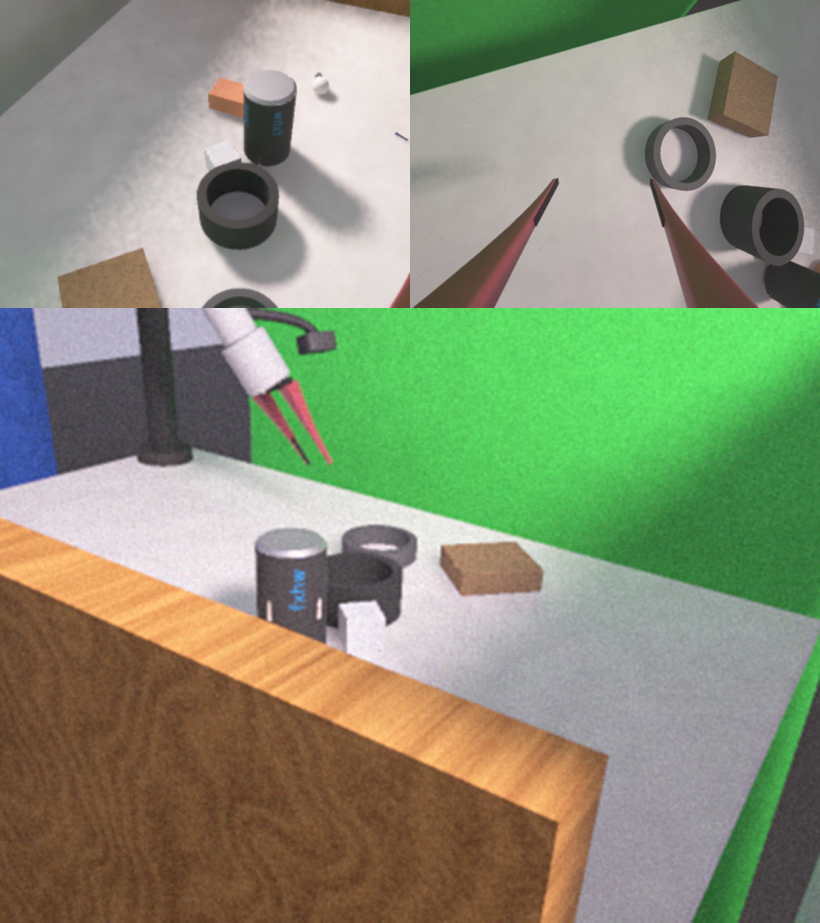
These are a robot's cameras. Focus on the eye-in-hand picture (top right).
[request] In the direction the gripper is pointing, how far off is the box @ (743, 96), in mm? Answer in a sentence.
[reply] Only counting the approach direction, the box @ (743, 96) is forward of the fingertip plane by 159 millimeters.
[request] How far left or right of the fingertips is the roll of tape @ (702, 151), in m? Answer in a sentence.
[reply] Measured sideways from the fingers, the position of the roll of tape @ (702, 151) is 0.131 meters to the right.
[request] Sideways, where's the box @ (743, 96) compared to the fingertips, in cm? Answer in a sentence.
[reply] The lateral offset of the box @ (743, 96) from the gripper fingertips is 19.2 centimeters to the right.
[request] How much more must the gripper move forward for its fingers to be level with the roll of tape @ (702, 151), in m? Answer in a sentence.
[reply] The approach-axis offset between the TCP and the roll of tape @ (702, 151) is 0.122 meters.
